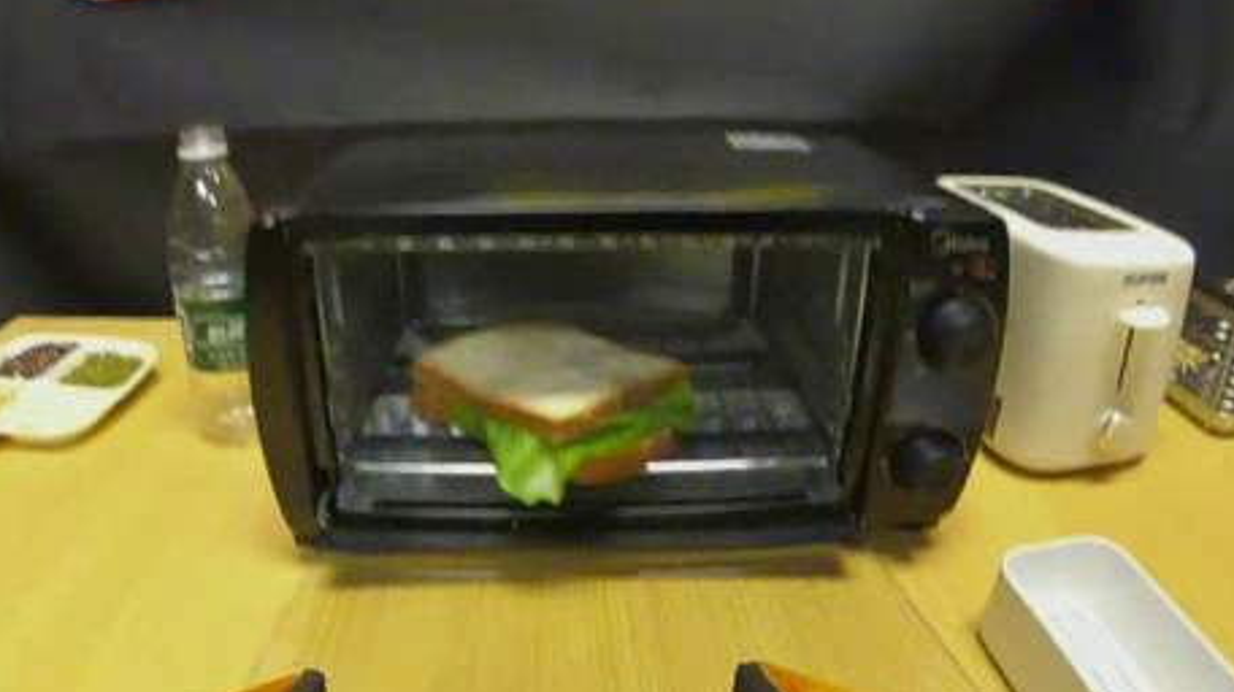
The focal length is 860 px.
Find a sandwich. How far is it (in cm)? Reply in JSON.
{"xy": [569, 401], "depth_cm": 38.3}
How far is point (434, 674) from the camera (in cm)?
32.8
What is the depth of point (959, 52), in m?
0.699
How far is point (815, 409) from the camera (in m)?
0.418
